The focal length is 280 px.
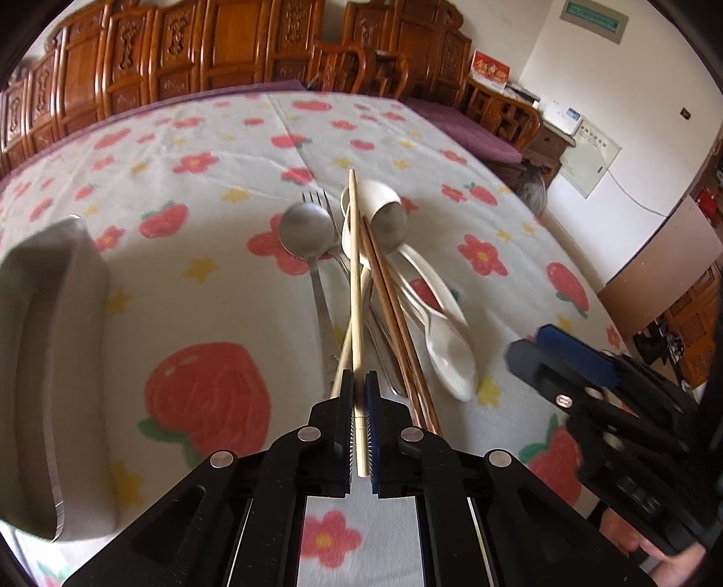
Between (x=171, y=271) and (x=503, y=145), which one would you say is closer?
(x=171, y=271)

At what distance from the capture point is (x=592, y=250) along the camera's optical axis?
3.999 ft

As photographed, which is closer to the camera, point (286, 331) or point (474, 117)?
point (286, 331)

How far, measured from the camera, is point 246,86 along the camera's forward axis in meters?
0.822

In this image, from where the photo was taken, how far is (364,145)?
0.360 m

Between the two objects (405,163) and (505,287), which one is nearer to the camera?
(505,287)

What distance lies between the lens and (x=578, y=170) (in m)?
1.168

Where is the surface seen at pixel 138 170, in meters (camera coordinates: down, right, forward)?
(-0.157, -0.273, 0.241)

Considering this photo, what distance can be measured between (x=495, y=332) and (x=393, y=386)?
0.335 feet

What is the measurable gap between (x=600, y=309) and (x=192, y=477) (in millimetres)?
437

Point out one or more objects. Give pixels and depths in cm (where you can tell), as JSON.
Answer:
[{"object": "green panel", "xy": [592, 17]}, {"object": "white box", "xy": [563, 115], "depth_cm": 108.0}, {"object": "pale sheet", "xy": [589, 155]}, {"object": "red card", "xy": [489, 71]}]

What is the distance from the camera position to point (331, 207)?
9.92 inches

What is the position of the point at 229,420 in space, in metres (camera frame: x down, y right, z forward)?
(0.068, -0.072, 0.130)

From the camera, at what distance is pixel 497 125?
105.2 cm

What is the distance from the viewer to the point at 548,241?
0.334m

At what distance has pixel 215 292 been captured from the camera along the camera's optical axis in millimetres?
174

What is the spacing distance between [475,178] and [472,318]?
27.4 centimetres

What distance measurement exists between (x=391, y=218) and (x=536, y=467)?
220 mm
